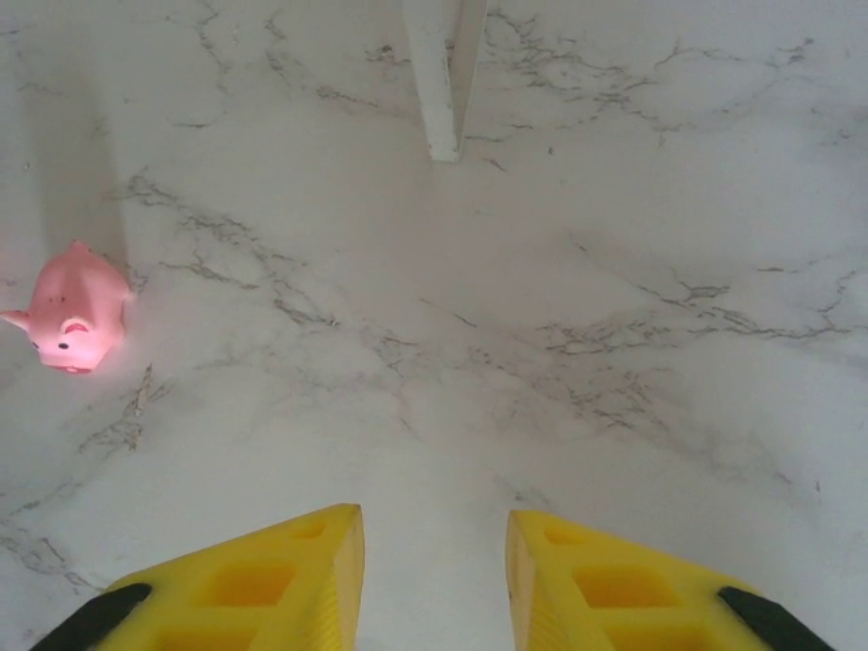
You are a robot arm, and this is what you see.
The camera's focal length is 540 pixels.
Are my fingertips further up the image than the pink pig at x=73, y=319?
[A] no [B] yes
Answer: A
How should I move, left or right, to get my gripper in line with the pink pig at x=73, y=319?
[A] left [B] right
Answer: A
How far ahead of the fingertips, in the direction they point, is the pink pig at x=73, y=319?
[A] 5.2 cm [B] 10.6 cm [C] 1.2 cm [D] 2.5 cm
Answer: B
